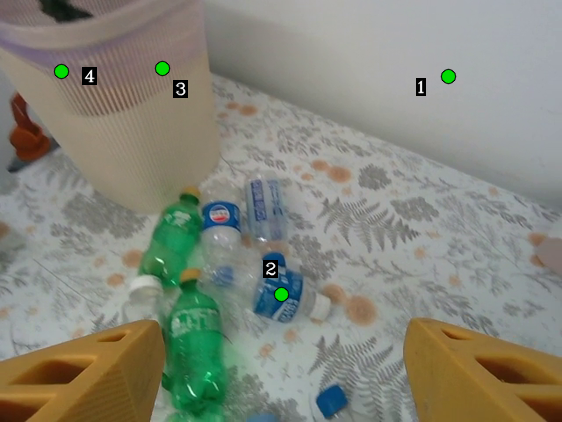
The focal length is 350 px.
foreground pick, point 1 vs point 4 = point 4
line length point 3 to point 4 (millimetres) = 105
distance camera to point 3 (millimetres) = 406
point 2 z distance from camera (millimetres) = 398
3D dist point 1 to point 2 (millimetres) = 455
